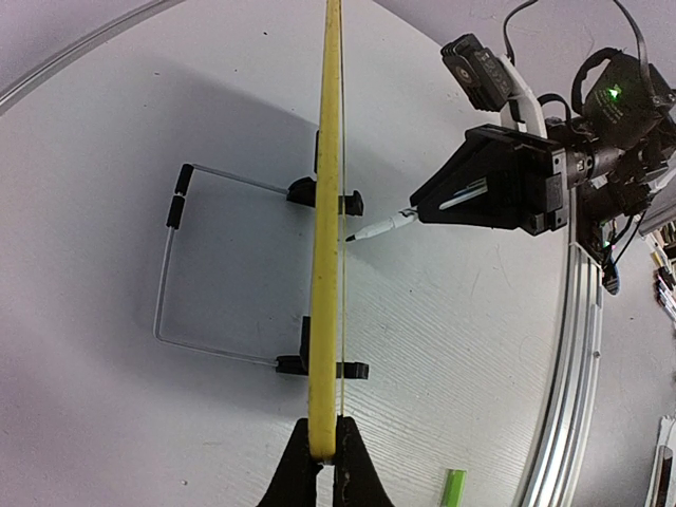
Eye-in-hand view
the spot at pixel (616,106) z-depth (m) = 0.19
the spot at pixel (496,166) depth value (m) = 0.23
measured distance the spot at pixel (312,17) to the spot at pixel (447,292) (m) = 0.46
